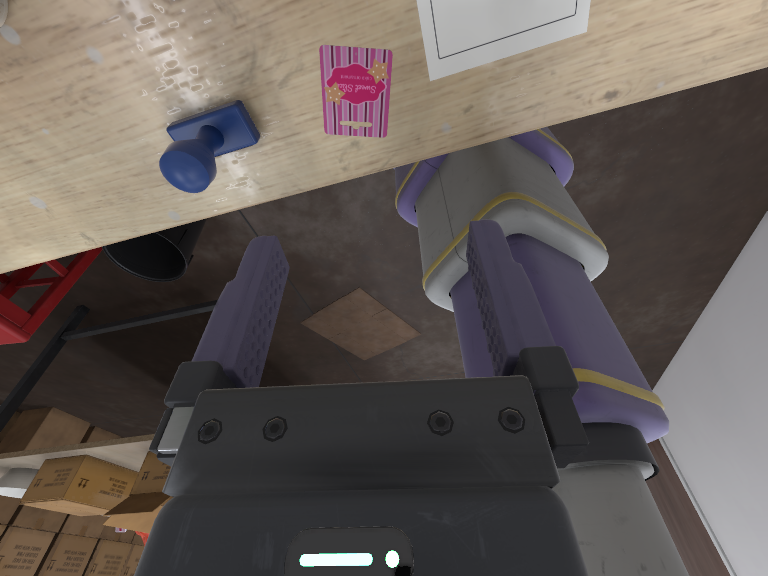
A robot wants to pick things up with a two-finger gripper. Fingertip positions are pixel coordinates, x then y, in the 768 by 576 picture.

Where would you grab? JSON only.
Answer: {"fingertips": [[170, 117], [220, 187]]}

